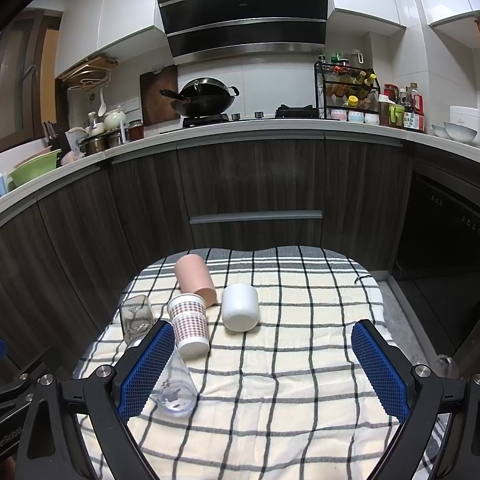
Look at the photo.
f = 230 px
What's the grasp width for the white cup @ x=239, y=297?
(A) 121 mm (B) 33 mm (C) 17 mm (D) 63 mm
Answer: (D) 63 mm
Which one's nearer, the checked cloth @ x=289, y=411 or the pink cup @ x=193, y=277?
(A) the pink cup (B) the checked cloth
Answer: (B) the checked cloth
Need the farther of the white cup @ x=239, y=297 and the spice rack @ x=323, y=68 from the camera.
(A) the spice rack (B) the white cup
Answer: (A) the spice rack
